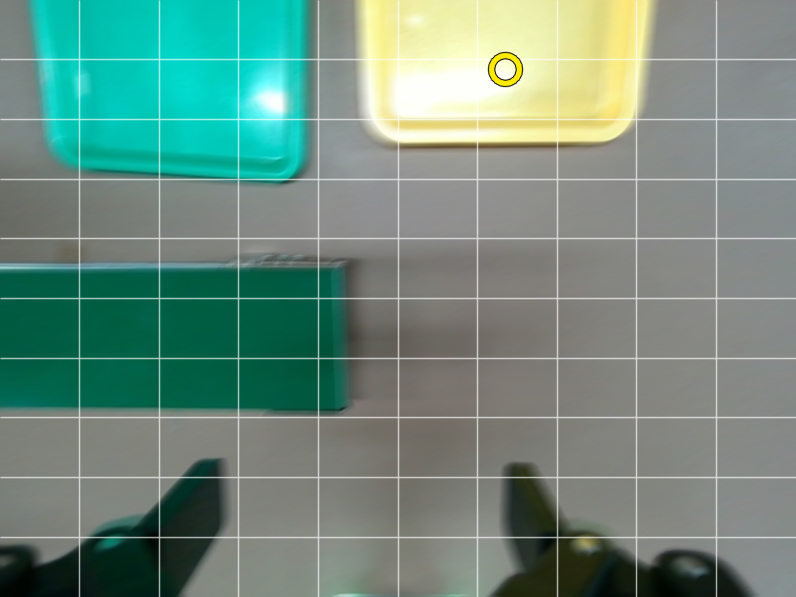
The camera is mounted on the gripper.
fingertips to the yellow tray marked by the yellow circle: 43.7 cm
